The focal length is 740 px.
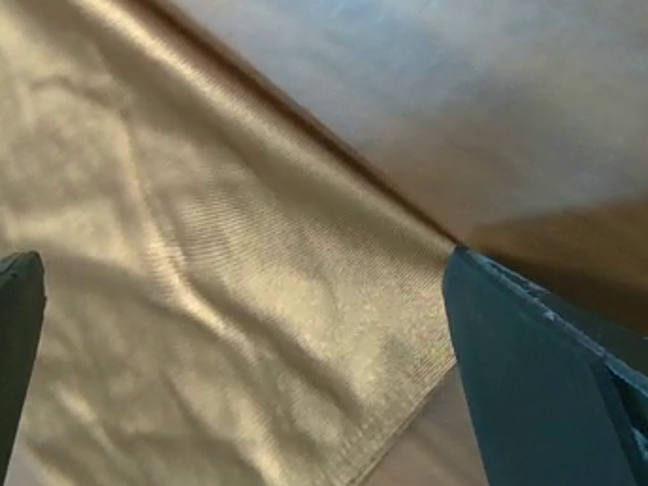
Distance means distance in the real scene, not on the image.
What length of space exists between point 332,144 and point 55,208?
0.121m

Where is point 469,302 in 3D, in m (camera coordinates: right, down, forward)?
(0.025, 0.010, 0.135)

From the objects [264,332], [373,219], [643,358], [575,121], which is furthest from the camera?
[264,332]

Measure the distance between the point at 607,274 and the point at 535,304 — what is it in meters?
0.032

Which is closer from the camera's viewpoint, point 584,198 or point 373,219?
point 584,198

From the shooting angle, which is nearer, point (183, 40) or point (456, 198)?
point (456, 198)

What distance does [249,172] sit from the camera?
0.184 m

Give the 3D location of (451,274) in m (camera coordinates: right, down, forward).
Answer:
(0.024, 0.006, 0.148)

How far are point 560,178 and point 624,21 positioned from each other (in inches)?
1.17

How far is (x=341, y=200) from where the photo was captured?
0.557 feet

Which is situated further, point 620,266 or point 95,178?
point 95,178

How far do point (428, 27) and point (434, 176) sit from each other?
3.0 cm

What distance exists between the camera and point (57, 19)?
0.207m

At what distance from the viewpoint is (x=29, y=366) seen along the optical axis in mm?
136

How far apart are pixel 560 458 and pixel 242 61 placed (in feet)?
0.368

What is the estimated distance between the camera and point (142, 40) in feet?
0.619

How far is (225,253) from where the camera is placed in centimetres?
20.0

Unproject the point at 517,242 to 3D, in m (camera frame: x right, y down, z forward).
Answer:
(0.037, 0.000, 0.149)

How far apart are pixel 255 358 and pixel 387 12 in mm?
106

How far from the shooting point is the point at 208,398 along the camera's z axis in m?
0.230

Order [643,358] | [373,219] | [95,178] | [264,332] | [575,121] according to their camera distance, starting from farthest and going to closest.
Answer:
[95,178]
[264,332]
[373,219]
[575,121]
[643,358]

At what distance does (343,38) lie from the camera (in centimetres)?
15.3

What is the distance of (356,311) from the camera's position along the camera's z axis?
0.590 feet
